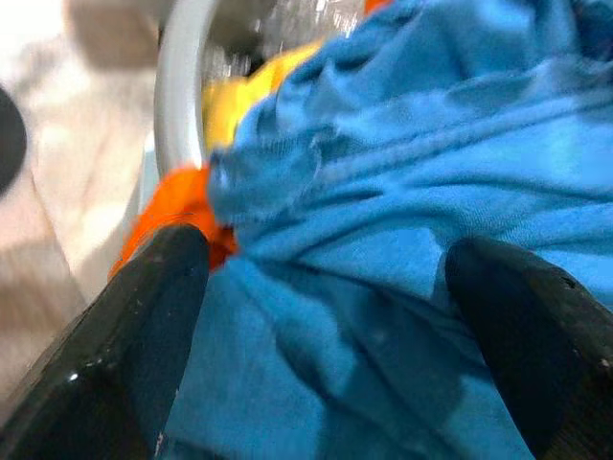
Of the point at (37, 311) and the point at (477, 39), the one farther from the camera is the point at (37, 311).
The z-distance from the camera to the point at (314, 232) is 4.2 inches.
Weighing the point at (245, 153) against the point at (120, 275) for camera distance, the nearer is the point at (120, 275).
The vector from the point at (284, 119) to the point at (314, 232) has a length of 1.9 inches.
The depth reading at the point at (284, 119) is 5.3 inches.
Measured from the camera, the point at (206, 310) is 4.3 inches away.
